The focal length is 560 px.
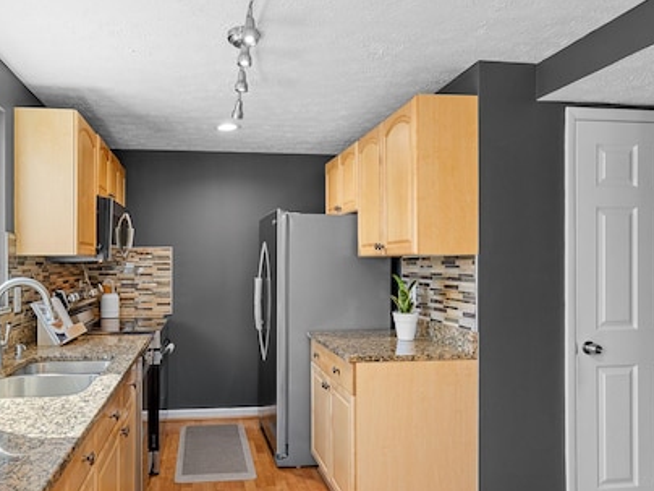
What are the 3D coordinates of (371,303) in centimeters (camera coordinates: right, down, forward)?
(28, 38, 373)

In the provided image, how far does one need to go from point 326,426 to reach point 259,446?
0.97m

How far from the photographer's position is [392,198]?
303cm

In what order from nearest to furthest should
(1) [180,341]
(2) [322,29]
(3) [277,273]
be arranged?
(2) [322,29] < (3) [277,273] < (1) [180,341]

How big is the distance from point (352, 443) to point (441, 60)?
1881mm

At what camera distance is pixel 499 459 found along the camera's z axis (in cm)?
280

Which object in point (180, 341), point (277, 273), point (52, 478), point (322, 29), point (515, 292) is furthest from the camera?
point (180, 341)

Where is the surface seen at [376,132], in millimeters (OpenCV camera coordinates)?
(272, -655, 3294)

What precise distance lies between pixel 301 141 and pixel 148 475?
2.66 meters

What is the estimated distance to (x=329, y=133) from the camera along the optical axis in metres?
4.20

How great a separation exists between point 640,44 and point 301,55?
1325mm

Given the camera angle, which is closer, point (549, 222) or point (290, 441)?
point (549, 222)

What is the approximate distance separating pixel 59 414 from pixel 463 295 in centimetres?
207

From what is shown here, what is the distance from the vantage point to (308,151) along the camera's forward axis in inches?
190

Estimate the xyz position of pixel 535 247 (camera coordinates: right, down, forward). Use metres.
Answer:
(0.99, 0.01, 2.86)

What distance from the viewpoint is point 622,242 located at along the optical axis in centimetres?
297

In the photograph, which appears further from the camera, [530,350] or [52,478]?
[530,350]

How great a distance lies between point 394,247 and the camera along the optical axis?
3.04 m

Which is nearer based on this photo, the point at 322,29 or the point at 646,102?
the point at 322,29

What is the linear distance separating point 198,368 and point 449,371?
2.55m

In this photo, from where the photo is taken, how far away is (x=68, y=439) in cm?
134

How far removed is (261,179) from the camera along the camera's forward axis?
4.81 m

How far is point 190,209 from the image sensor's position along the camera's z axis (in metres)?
4.66
